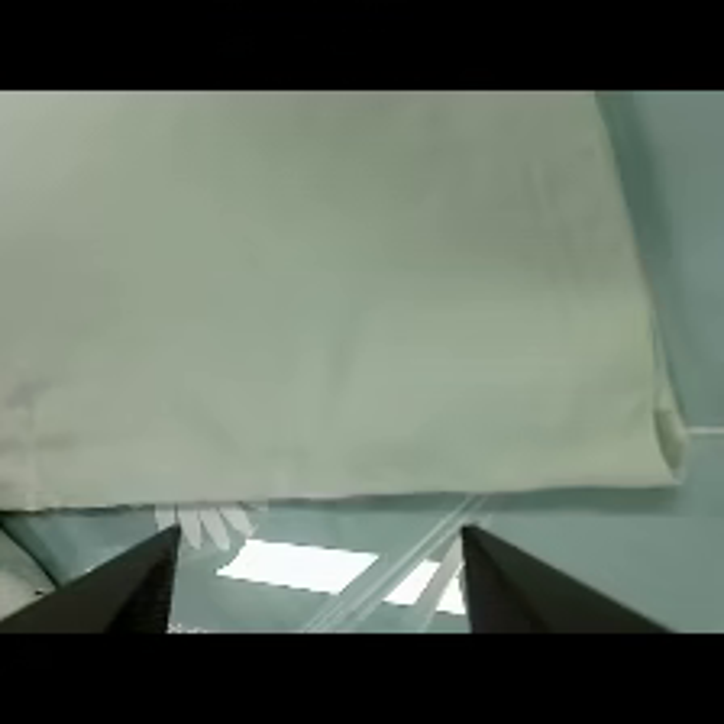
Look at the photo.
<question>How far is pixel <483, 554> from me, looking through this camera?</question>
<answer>176mm</answer>
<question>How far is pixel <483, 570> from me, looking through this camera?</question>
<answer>177mm</answer>
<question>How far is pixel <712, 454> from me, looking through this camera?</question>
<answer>218mm</answer>
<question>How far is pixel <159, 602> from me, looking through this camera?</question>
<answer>176mm</answer>
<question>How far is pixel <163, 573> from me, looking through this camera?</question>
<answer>177mm</answer>
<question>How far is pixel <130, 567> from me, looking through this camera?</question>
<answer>163mm</answer>
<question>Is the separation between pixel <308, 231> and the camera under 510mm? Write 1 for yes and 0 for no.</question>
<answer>1</answer>
